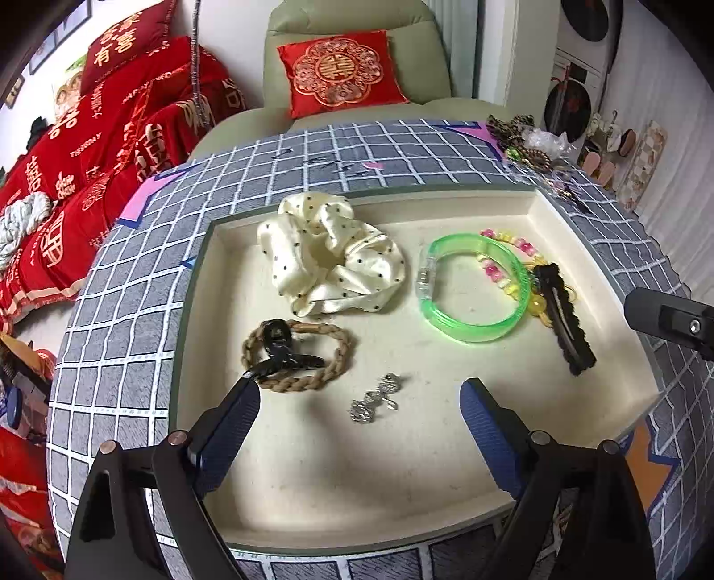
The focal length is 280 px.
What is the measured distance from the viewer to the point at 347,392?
5.60 inches

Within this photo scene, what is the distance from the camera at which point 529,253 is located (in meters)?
0.19

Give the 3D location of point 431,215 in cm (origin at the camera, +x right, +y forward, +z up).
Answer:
(6.0, 21.8, 7.5)

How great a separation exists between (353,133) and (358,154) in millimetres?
86

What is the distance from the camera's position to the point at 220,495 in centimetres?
10.9

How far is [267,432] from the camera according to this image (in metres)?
0.13

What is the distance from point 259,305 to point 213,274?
0.142 ft

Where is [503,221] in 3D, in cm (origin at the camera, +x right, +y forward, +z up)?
(13.3, 22.2, 7.8)

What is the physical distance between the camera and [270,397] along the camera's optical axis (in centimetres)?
14.2

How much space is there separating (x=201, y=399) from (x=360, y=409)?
0.09 metres

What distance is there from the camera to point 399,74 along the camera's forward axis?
2.534ft

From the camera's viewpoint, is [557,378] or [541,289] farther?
[541,289]

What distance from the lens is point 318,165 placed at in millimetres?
290

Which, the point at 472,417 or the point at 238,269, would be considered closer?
the point at 472,417

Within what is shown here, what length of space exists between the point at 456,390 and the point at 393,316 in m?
0.06

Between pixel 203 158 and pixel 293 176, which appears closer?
pixel 293 176

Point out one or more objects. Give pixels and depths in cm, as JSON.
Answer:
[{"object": "cream tray", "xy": [554, 428], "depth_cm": 12.1}, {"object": "silver earring", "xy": [373, 398], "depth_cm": 14.0}]

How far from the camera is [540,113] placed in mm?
858
